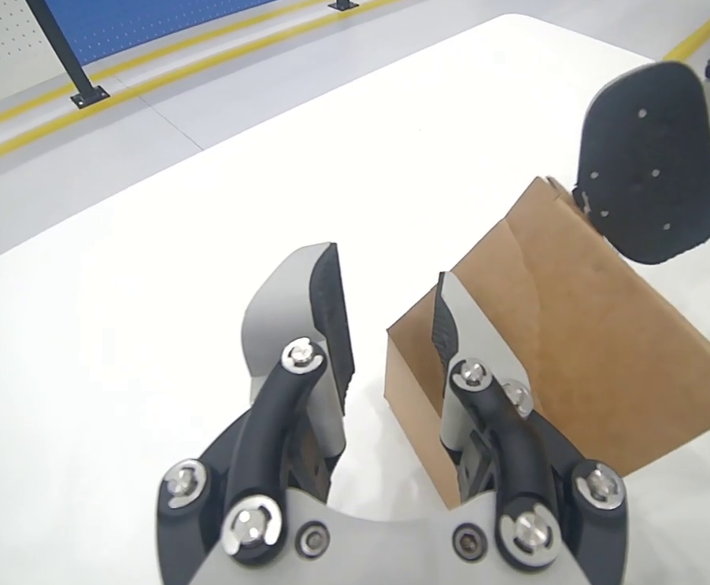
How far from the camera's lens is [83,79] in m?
1.676

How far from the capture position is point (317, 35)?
202.0 cm

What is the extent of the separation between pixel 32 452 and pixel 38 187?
1.608m

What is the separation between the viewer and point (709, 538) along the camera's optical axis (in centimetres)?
16.8

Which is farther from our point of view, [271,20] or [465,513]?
[271,20]

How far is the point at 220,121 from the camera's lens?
1.584 meters

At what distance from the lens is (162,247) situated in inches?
12.22

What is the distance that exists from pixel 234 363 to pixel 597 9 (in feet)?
10.215

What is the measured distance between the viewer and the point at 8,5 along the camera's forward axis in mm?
1367

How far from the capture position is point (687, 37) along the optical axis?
74.63 inches

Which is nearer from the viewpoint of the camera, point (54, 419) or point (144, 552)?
point (144, 552)

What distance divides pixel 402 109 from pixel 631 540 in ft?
1.333

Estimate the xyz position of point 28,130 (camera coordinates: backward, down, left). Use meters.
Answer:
(-1.606, -0.681, 1.382)

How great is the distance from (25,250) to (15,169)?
5.369 ft

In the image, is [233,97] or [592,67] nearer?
[592,67]

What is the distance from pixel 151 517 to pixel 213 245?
187mm

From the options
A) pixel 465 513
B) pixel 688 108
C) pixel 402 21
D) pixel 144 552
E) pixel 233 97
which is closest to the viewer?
pixel 465 513

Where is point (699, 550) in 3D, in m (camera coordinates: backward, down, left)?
(-0.166, 0.131, -0.172)

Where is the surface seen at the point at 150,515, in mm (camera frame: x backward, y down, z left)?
(-203, 116, 106)

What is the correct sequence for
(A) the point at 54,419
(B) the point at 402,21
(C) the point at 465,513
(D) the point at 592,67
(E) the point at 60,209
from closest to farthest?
(C) the point at 465,513 < (A) the point at 54,419 < (D) the point at 592,67 < (E) the point at 60,209 < (B) the point at 402,21

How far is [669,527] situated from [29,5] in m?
2.260

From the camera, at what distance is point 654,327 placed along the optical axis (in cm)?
9.2

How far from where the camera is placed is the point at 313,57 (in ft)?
6.167
